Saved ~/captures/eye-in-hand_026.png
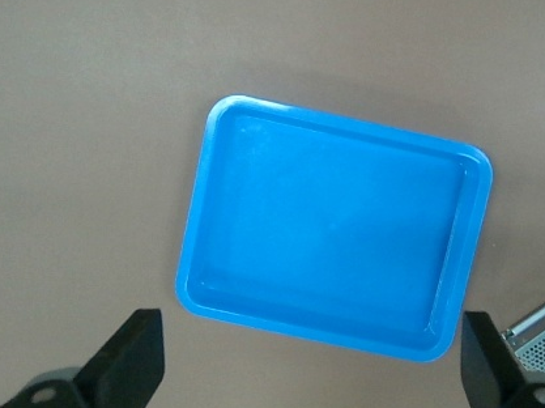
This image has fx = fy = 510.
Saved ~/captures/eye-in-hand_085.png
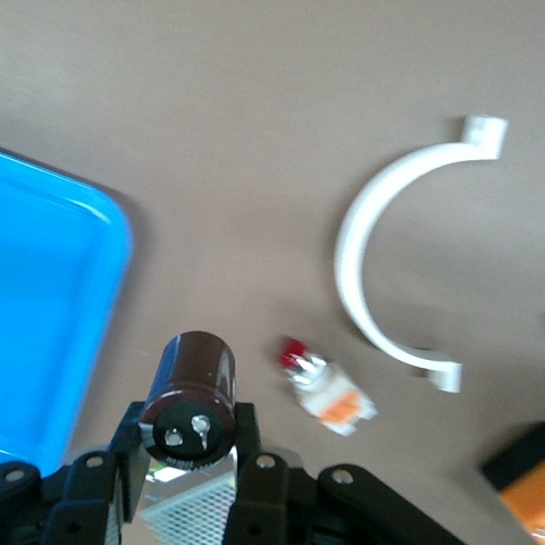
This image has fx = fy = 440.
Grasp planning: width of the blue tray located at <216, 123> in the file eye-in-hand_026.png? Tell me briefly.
Around 0.337 m, I'd say.
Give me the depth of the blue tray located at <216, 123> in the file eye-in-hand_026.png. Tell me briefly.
Depth: 0.577 m.
